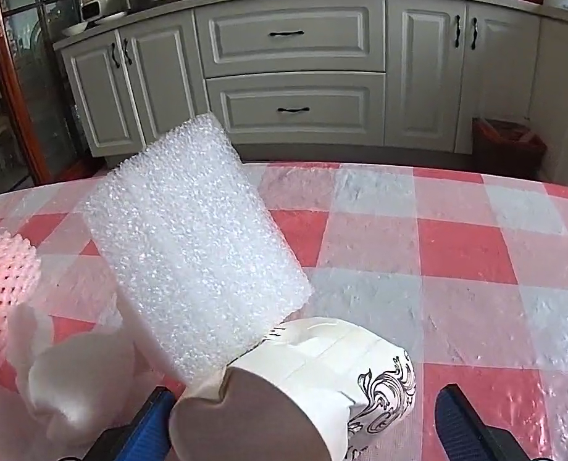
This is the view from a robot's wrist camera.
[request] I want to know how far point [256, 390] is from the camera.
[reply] 0.087m.
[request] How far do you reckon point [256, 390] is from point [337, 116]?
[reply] 1.499m.
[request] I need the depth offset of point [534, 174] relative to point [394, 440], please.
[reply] 1.017m.
